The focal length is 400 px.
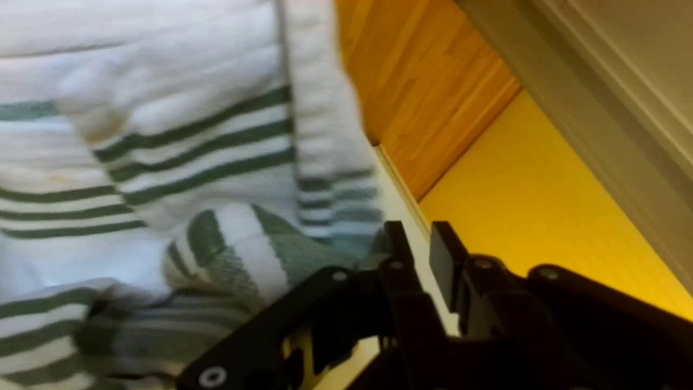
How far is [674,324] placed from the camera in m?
0.10

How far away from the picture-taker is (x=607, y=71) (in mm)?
1215

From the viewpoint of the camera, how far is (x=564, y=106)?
1343mm

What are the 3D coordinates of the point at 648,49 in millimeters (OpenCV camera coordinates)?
(830, -408, 1099)

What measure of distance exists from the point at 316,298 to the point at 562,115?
4.792 feet

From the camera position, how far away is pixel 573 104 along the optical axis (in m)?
1.32

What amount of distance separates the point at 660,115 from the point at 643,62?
0.518 ft

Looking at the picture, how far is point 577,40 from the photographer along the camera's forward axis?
127.3cm

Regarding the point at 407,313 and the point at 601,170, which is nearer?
the point at 407,313

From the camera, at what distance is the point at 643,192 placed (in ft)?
3.85

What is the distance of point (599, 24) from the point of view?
3.961 feet

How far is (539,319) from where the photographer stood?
93 millimetres

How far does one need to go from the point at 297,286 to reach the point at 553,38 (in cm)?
153.2

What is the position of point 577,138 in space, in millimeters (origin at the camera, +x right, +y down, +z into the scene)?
(753, -193, 1303)

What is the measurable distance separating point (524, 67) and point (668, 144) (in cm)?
51.7

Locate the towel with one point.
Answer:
(206, 147)

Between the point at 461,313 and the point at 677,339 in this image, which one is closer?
the point at 677,339

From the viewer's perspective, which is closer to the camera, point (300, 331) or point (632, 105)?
point (300, 331)
